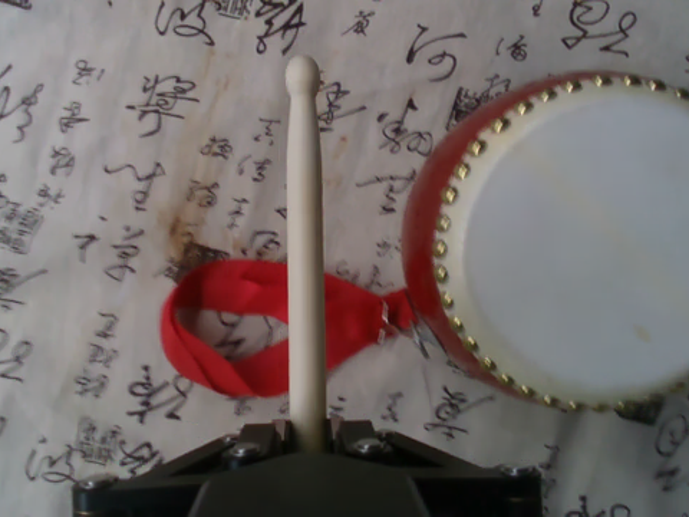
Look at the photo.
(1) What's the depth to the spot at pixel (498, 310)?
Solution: It's roughly 30.9 centimeters from the lens.
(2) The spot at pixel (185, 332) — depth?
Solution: 39.3 centimeters.
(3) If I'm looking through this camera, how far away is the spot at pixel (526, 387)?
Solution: It's roughly 31.9 centimeters from the lens.
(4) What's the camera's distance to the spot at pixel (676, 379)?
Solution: That's 31.7 centimeters.
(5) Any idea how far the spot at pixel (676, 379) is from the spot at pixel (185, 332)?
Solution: About 26.6 centimeters, straight-line.
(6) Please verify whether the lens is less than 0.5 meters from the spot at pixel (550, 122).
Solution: yes
